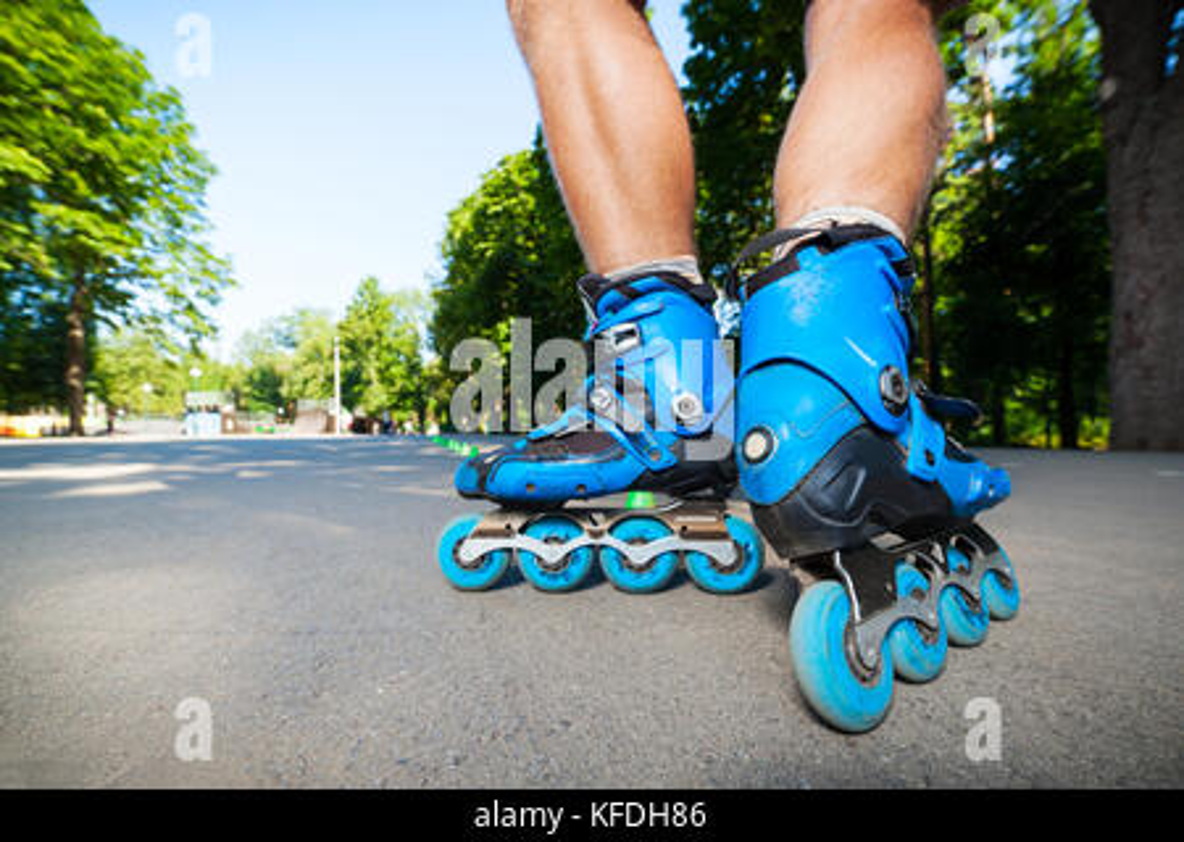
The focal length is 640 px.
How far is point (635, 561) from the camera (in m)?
0.571
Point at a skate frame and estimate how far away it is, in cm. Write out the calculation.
Pixel: (595, 535)
Opposite edges: (461, 543), (727, 532)
Size in pixels = √((727 − 461)² + (543 − 532)²) = 266 px
True size ≈ 23.9 cm
Distance from the camera = focal length × true size ÷ size in pixels = 640 × 23.9 ÷ 266 = 57.5 cm
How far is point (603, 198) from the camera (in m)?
0.603
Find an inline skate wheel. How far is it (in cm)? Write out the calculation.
Pixel: (838, 661)
Opposite edges: (806, 590), (866, 730)
Size in pixels = √((866 − 806)² + (730 − 590)²) = 152 px
True size ≈ 7.9 cm
Distance from the camera = focal length × true size ÷ size in pixels = 640 × 7.9 ÷ 152 = 33.3 cm
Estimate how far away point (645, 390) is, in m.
0.582
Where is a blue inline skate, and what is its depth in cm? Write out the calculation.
Pixel: (859, 472)
Opposite edges: (806, 230), (885, 714)
Size in pixels = √((885 − 806)² + (714 − 230)²) = 490 px
True size ≈ 32.1 cm
Distance from the camera = focal length × true size ÷ size in pixels = 640 × 32.1 ÷ 490 = 41.9 cm
